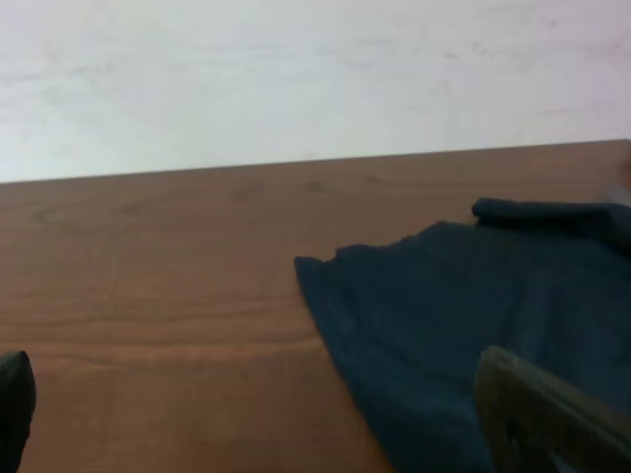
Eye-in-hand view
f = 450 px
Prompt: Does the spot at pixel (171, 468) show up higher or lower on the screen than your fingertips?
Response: Lower

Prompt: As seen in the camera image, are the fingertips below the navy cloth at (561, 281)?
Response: Yes

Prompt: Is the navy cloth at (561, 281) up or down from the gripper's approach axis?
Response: Down

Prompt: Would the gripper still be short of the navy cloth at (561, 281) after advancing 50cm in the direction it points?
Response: No

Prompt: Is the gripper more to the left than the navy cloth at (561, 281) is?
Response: Yes

